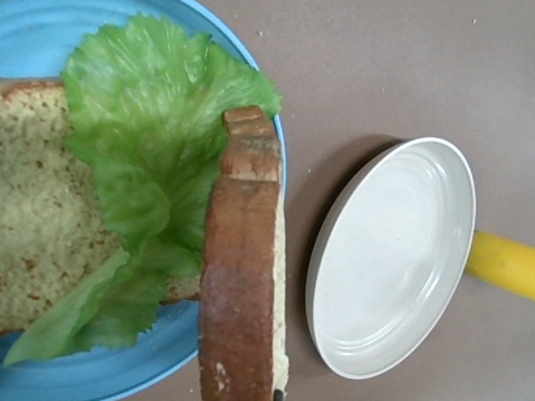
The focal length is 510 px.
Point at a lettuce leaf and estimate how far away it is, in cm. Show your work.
Position in the image: (150, 163)
Endpoints: (120, 346), (183, 27)
Apparent span = sqrt((183 - 120)^2 + (346 - 27)^2) = 325 px
Real span: about 14.4 cm
Depth = focal length * real span / apparent span = 510 * 14.4 / 325 = 22.6 cm
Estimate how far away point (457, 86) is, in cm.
42.3
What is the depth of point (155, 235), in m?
0.226
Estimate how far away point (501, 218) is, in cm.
55.8
